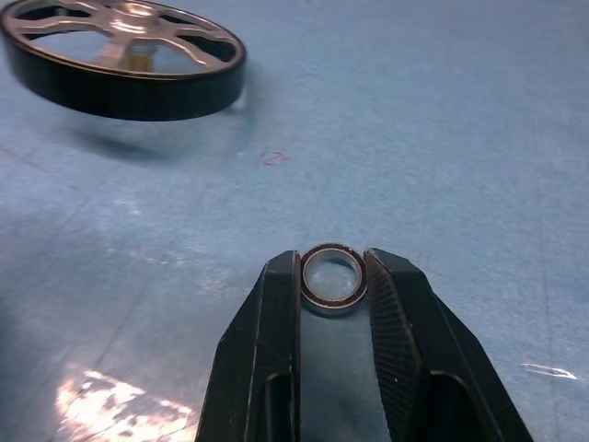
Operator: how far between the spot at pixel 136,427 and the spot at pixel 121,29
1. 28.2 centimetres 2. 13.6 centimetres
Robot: 2.
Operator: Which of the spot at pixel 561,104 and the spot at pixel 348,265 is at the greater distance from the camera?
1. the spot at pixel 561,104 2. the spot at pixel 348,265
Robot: 1.
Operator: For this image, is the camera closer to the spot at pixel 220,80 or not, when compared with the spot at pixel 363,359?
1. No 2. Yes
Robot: 1.
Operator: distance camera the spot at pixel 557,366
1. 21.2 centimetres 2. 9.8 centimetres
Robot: 2.
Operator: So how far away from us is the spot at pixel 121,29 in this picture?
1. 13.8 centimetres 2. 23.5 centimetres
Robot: 1.
